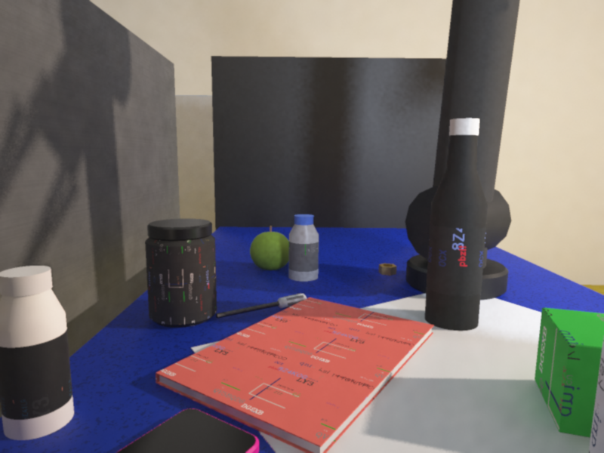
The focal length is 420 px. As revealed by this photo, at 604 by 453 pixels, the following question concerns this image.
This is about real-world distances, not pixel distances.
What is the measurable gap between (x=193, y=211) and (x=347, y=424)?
1613 millimetres

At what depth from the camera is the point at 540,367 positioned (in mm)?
350

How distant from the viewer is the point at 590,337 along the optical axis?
29.4 centimetres

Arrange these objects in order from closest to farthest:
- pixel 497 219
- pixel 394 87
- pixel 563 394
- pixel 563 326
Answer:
pixel 563 394
pixel 563 326
pixel 497 219
pixel 394 87

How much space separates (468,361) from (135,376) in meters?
0.30

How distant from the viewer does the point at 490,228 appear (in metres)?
0.57

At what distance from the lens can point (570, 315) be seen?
33.5cm

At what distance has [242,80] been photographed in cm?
109.8

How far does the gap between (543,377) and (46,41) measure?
0.67 m

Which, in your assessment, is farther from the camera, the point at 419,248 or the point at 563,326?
the point at 419,248

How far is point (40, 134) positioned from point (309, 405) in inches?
18.88

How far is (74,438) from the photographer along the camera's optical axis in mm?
286

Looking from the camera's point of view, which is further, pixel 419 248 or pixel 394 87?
pixel 394 87

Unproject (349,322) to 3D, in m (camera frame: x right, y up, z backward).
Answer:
(0.053, -0.106, -0.465)

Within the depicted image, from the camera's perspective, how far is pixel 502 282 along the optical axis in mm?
579

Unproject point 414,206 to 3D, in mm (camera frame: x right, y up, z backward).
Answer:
(160, 29, -604)

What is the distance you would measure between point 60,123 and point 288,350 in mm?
454

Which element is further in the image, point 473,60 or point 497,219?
point 497,219

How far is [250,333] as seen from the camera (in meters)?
0.43

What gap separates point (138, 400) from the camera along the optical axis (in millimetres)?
331

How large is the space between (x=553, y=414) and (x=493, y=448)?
6.5cm

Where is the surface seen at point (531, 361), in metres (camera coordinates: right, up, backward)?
(0.218, -0.128, -0.400)

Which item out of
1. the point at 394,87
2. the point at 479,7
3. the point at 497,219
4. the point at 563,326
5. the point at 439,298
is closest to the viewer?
the point at 563,326
